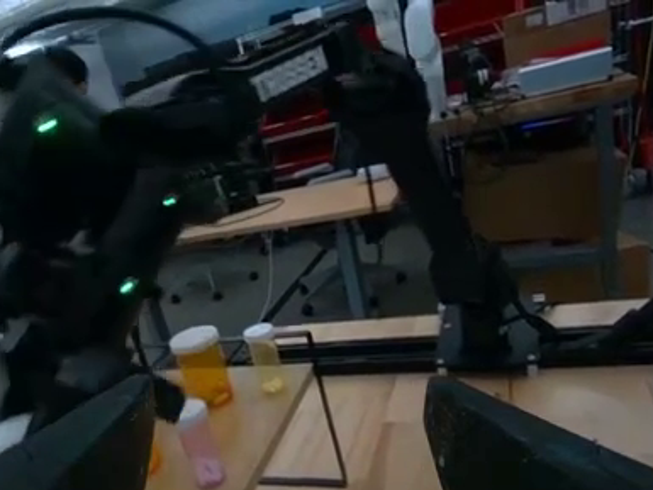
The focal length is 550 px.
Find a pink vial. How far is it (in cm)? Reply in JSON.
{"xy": [204, 448], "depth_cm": 38.8}
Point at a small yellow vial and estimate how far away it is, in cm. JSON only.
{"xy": [256, 333], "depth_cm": 48.1}
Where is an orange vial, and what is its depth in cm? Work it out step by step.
Location: (197, 341)
Edges: (191, 327), (211, 408)
Span in the image = sqrt((211 - 191)^2 + (408 - 327)^2) = 83 px
Real span: about 7.7 cm
Distance from the camera = focal length * real span / span in the image = 550 * 7.7 / 83 = 51.0 cm
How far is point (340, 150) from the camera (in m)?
3.152
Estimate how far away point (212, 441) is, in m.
0.392
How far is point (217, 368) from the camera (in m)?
0.504
